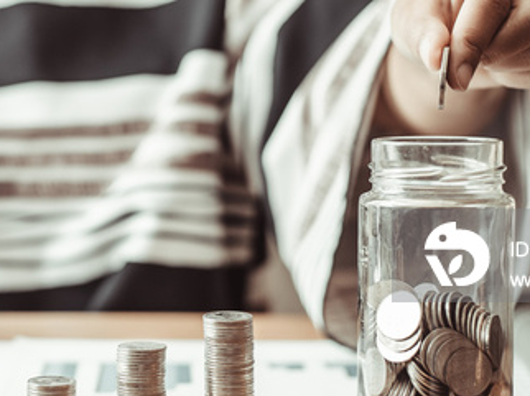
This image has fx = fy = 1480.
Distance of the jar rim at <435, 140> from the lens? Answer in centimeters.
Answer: Estimated at 73.4 cm.
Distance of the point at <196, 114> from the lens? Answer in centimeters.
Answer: Estimated at 110.0 cm.
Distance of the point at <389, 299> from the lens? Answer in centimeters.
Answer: Estimated at 69.9 cm.
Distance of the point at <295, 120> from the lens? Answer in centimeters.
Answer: Estimated at 99.3 cm.
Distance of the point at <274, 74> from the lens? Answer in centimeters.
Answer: Estimated at 104.8 cm.
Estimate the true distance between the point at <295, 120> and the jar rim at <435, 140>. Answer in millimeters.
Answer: Roughly 263 mm.
